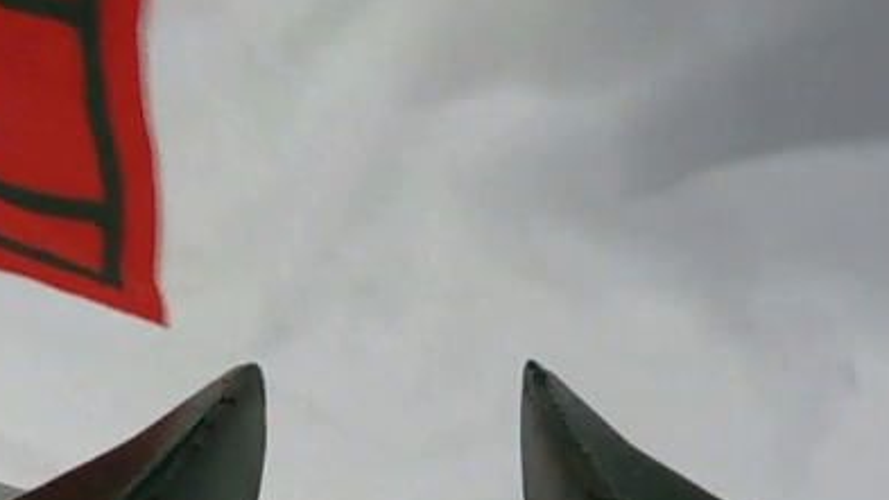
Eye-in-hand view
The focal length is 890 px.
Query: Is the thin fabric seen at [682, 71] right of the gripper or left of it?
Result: Right
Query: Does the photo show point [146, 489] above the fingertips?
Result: No
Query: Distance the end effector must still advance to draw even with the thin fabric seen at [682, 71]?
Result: Approximately 0.047 m
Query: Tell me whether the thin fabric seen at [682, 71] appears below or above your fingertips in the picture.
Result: Above
